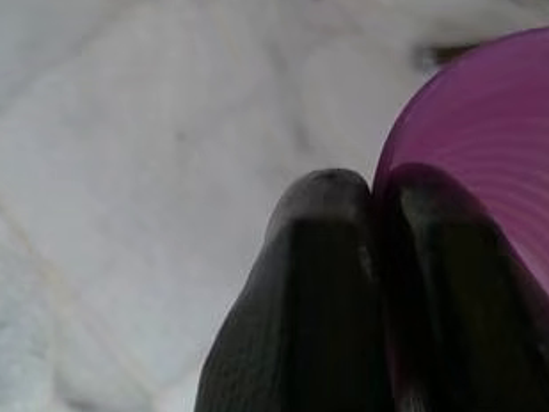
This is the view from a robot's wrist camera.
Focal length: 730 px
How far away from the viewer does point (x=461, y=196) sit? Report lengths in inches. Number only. 3.2
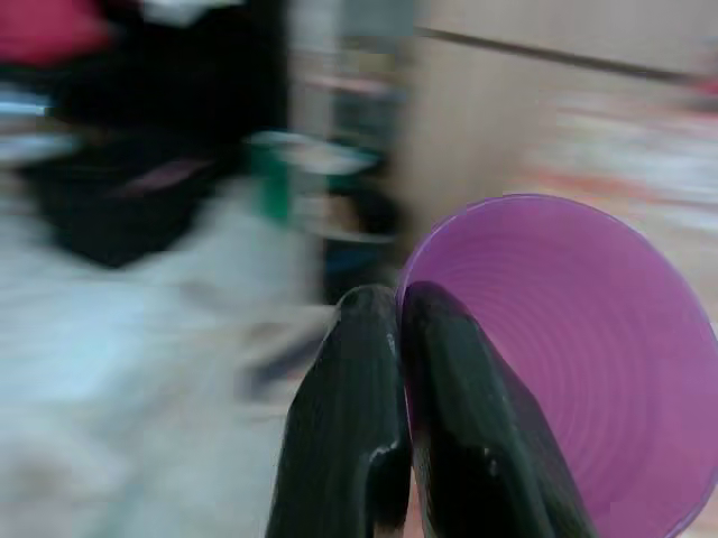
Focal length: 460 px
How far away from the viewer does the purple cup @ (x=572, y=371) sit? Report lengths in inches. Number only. 5.3
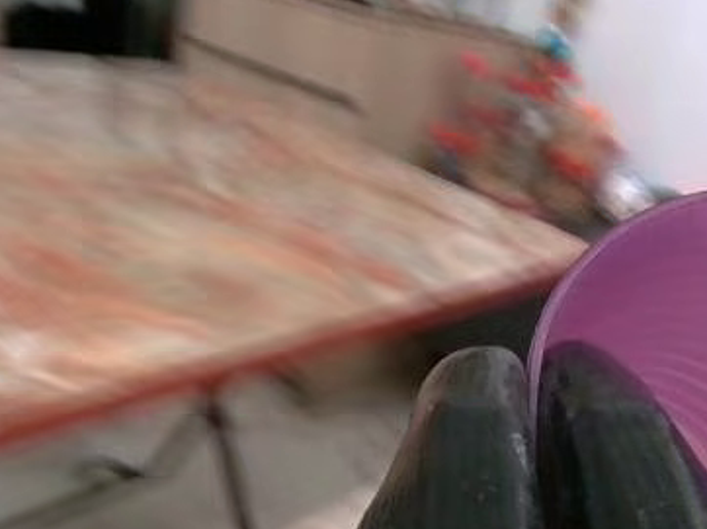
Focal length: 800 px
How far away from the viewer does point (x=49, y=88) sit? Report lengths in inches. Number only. 41.5
